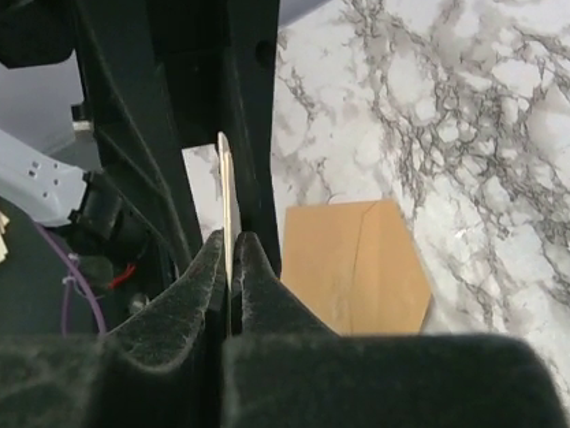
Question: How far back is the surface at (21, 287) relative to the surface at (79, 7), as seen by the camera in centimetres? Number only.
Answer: 62.0

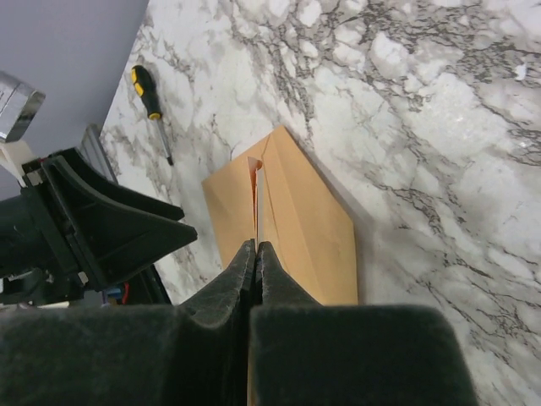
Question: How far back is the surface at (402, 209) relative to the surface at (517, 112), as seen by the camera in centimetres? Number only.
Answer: 4.3

